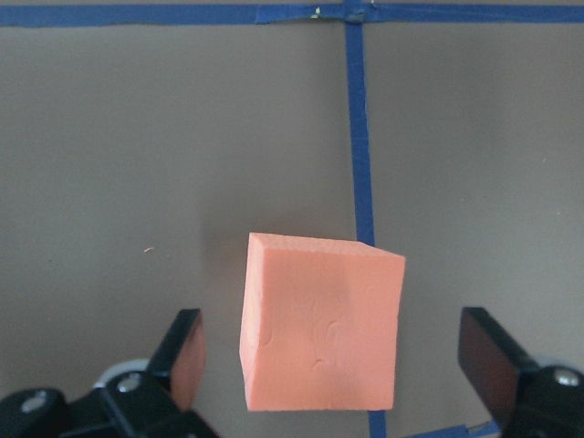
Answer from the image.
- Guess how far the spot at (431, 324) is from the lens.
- approx. 24.1 cm
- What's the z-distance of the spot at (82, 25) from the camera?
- approx. 19.5 cm
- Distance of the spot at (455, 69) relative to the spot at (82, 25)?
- approx. 18.9 cm
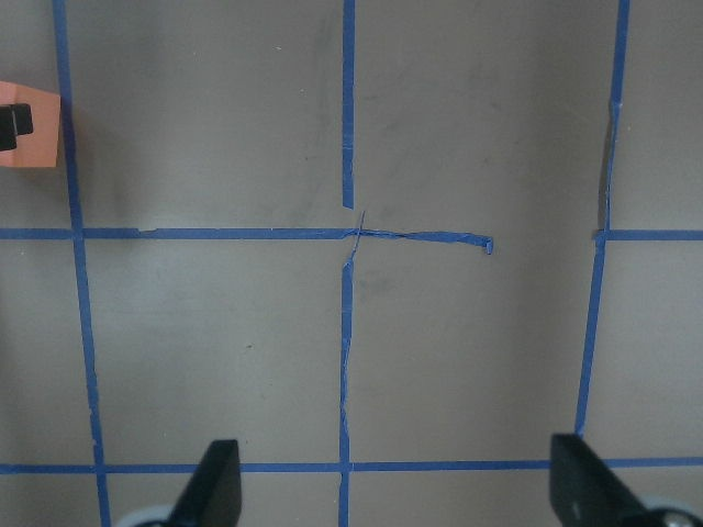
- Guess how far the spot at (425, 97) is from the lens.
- approx. 44.6 cm
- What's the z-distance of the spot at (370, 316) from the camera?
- approx. 48.7 cm
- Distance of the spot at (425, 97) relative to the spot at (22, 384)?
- approx. 46.6 cm
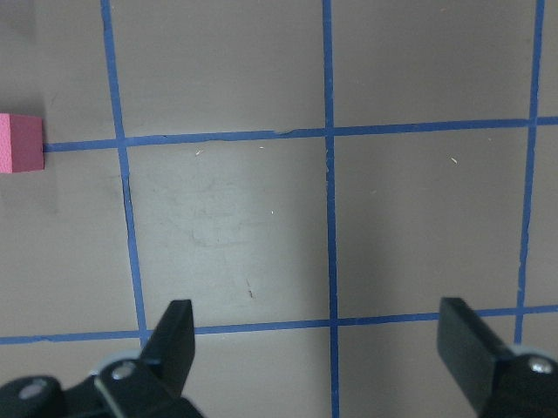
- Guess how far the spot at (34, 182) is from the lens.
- approx. 47.4 cm
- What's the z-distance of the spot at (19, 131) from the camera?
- approx. 42.2 cm
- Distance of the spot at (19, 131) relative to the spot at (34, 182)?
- approx. 7.4 cm
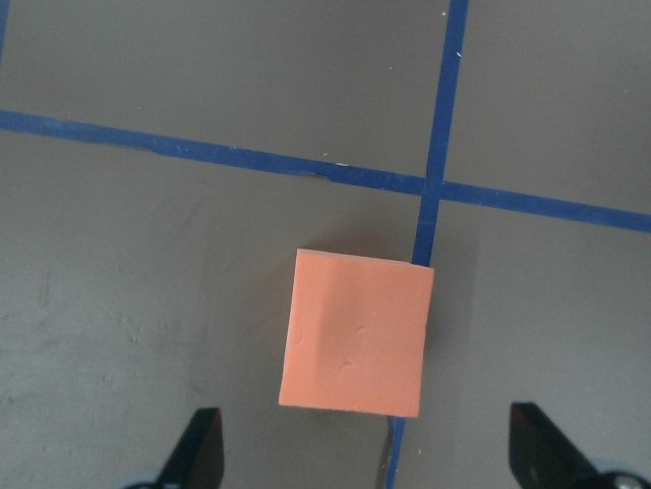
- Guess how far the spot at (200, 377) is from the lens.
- approx. 25.0 cm
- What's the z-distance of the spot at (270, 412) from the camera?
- approx. 25.2 cm
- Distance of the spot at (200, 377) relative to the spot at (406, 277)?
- approx. 12.7 cm
